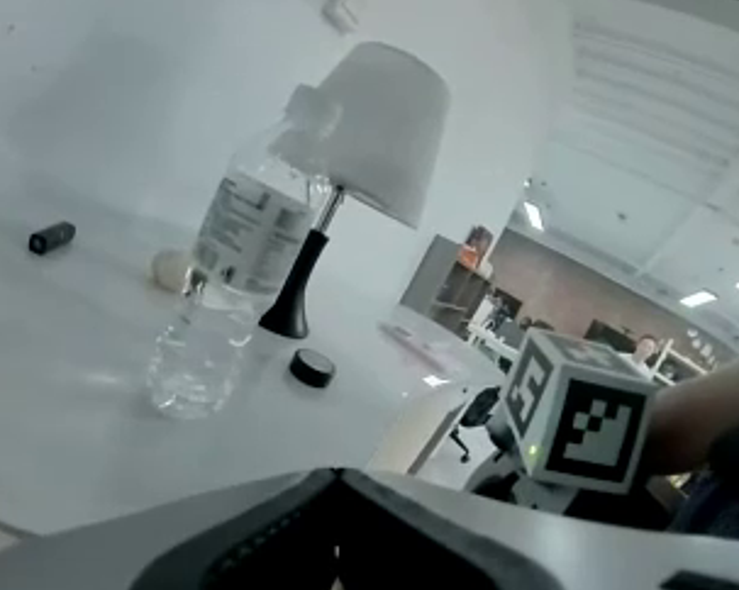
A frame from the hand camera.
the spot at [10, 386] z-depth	15.9 centimetres
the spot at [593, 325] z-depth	508.1 centimetres
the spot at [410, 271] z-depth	159.4 centimetres
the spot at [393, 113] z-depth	37.3 centimetres
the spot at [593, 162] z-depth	329.9 centimetres
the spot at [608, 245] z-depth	525.7 centimetres
